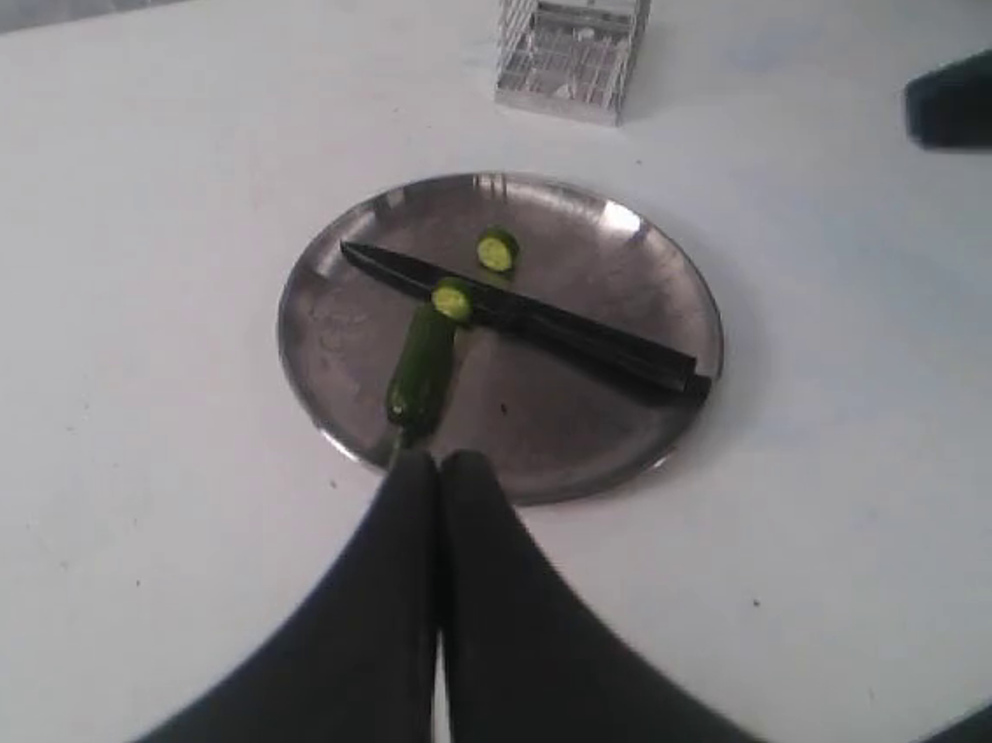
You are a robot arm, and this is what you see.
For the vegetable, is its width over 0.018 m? Yes.
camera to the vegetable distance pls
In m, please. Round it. The vegetable sits about 0.46 m away.
